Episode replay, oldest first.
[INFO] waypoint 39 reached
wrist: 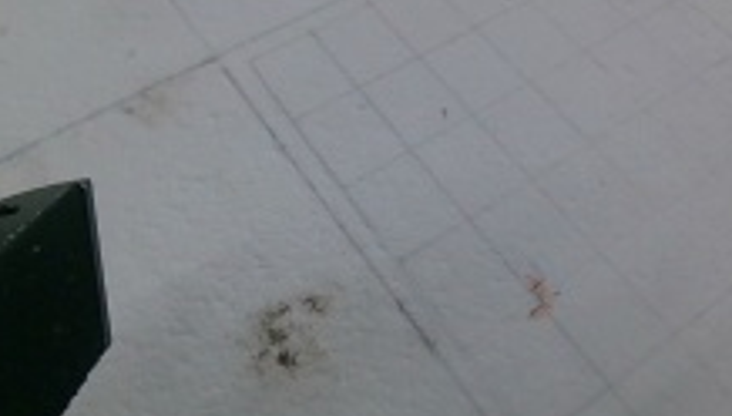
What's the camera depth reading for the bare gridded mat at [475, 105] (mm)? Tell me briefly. I'd estimate 188 millimeters.
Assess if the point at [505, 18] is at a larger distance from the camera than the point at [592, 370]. Yes
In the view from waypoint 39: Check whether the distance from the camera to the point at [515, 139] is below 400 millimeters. Yes
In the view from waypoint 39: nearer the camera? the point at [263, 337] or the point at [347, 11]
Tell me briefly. That would be the point at [263, 337].
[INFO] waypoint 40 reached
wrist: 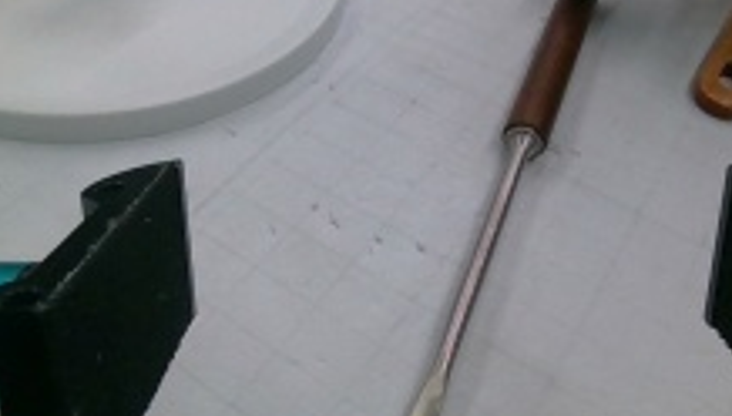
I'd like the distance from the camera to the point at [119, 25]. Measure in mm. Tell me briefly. Approximately 292 millimeters.
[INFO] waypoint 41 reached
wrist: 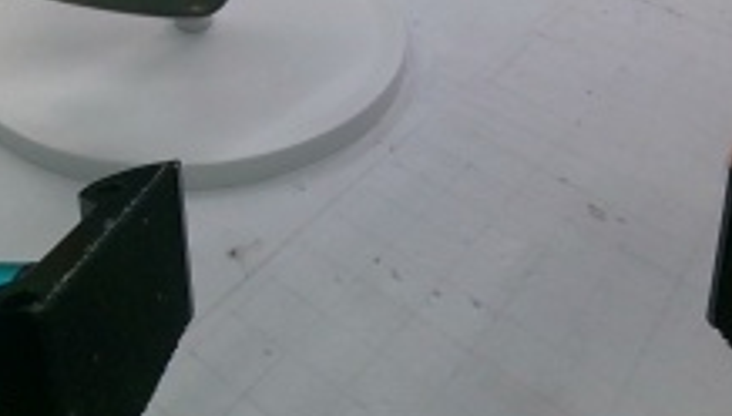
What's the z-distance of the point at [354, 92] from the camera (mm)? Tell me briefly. About 323 millimeters from the camera.
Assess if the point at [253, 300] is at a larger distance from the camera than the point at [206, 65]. No
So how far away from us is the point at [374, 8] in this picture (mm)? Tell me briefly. About 373 millimeters from the camera.
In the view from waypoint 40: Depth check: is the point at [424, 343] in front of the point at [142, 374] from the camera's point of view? No
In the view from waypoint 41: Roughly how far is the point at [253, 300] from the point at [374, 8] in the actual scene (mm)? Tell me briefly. Around 185 millimeters.
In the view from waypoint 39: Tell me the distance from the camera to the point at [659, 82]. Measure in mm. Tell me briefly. It's about 193 millimeters away.
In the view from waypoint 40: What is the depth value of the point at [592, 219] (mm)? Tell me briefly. About 258 millimeters.
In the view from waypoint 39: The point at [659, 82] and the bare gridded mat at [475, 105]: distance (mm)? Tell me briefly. 51 millimeters or so.
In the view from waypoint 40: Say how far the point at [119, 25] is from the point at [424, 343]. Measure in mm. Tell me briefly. Straight line: 178 millimeters.
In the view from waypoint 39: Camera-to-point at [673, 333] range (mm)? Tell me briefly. The camera is 158 millimeters from the point at [673, 333].
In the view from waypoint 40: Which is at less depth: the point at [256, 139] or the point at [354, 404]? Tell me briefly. The point at [354, 404], by the look of it.
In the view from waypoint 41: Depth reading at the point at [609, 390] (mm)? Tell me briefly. It's about 241 millimeters away.
